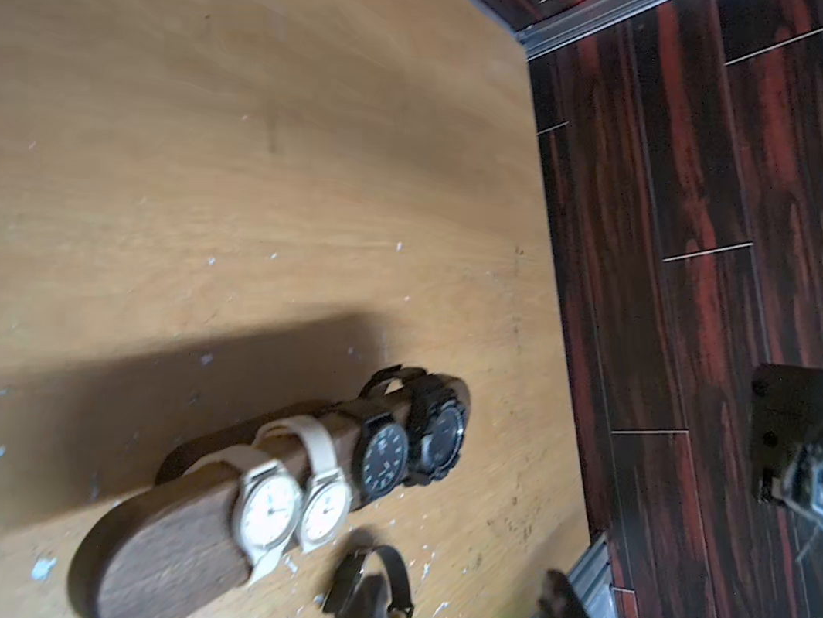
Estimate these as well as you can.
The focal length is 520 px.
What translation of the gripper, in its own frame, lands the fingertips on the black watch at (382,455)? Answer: Left by 4.1 cm, down by 12.1 cm, forward by 16.7 cm.
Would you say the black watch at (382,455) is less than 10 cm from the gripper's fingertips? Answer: No.
